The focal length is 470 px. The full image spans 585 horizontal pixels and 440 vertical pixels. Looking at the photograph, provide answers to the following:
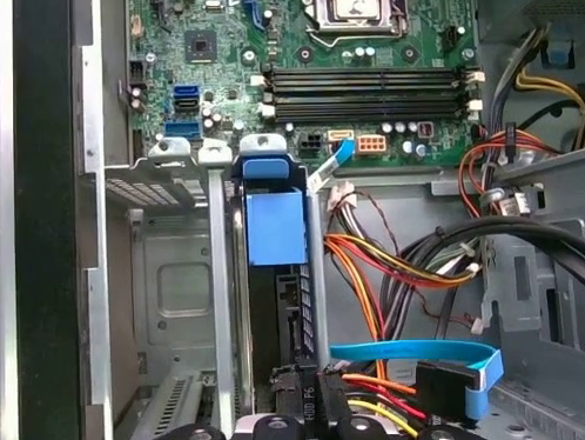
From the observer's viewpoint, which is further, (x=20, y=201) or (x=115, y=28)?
(x=115, y=28)

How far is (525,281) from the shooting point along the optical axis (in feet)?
0.955

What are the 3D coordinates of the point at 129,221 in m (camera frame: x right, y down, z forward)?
(-0.112, 0.001, 0.315)

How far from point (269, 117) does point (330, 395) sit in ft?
0.669

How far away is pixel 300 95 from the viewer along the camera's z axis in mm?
321

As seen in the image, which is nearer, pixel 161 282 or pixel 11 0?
pixel 11 0

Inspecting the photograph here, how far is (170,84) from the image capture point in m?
0.314

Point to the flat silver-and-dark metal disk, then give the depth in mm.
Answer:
(278, 278), 177 mm

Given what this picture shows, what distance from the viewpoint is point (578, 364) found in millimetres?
261

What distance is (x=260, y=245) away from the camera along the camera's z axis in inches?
6.80

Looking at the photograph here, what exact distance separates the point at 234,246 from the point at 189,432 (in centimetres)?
8.3

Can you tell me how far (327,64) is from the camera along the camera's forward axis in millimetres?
329

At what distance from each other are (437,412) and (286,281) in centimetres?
7.0

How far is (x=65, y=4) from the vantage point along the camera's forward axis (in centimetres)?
15.3

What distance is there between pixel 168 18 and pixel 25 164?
20.8 cm

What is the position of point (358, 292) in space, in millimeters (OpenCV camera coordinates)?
(36, 40, 258)

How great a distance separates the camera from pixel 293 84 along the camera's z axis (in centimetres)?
31.9

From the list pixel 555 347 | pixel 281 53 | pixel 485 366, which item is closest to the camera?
pixel 485 366
